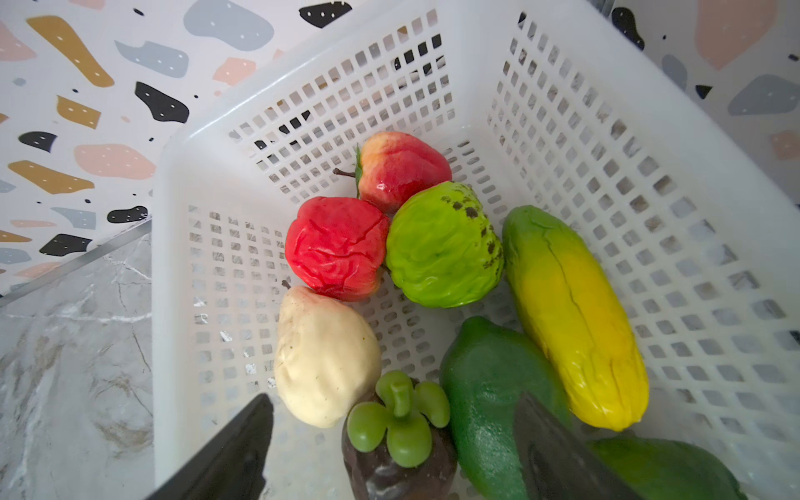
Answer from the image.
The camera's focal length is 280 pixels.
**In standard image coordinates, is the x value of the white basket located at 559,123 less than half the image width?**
No

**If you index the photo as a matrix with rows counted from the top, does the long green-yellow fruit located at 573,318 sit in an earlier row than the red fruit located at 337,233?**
No

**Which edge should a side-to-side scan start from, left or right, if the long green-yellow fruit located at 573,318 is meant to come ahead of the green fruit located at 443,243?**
Right

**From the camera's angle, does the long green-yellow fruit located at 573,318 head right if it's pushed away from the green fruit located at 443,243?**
Yes

